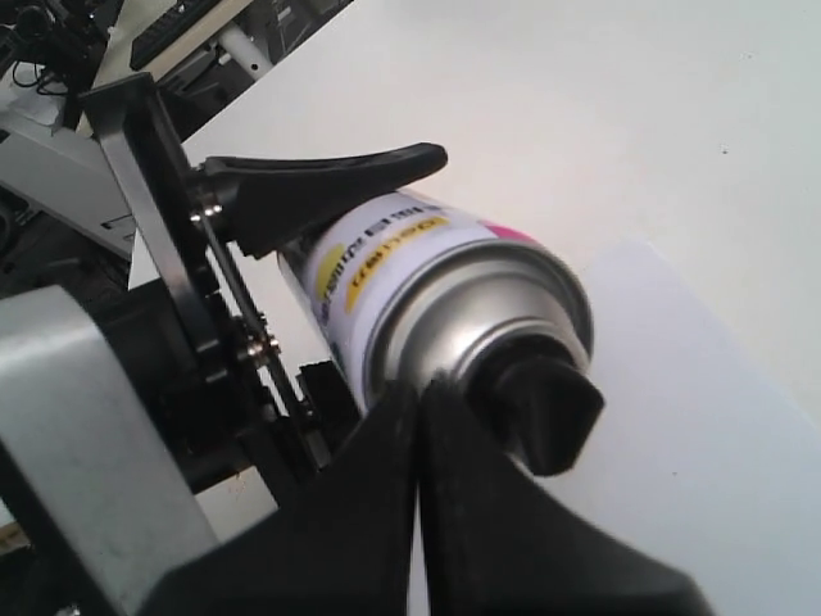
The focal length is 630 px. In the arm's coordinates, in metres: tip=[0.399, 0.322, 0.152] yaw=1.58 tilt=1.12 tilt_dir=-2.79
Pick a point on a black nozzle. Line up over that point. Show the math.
Black nozzle: pixel (545, 402)
Spot straight below the gripper: (668, 614)
Gap right in the image ≈ 0.024 m (measured parallel to the ground, though from here the point appears left of the landing spot)
Gap up in the image ≈ 0.009 m
Image right, in the arm's axes = (cos(yaw), sin(yaw)) = (cos(1.58), sin(1.58)) = (-0.009, 1.000)
Image up, in the arm's axes = (-sin(yaw), cos(yaw)) = (-1.000, -0.009)
Move = gap right · image right + gap up · image up = 0.024 · (-0.009, 1.000) + 0.009 · (-1.000, -0.009) = (-0.009, 0.024) m
New position = tip + move = (0.399, 0.322) + (-0.009, 0.024) = (0.390, 0.346) m
Length of the move = √((-0.009)² + 0.024²) = 0.026 m
Lined up to begin with (within 0.02 m)? 0.026 ≥ 0.02, so no
